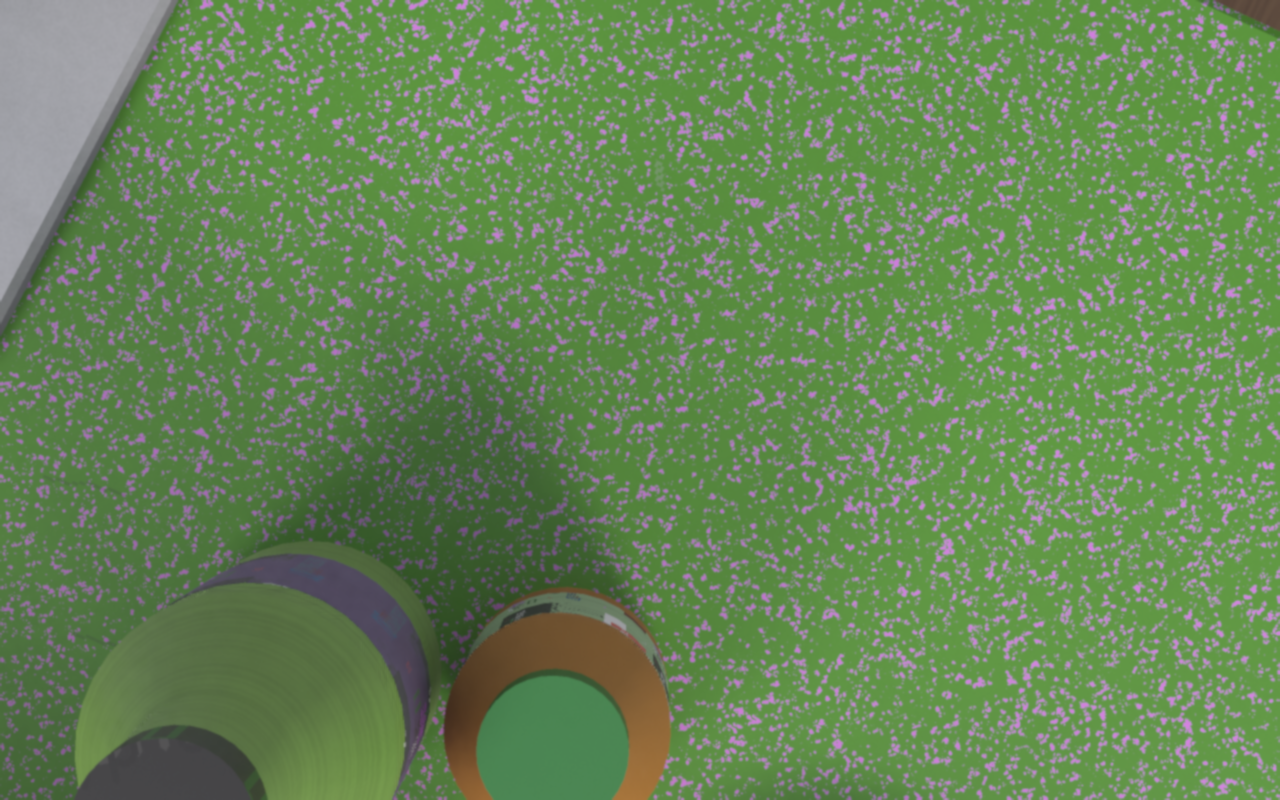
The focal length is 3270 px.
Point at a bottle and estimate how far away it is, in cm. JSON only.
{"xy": [560, 703], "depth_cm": 64.1}
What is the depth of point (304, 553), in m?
0.71
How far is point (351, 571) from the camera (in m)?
0.70
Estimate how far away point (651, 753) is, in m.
0.67
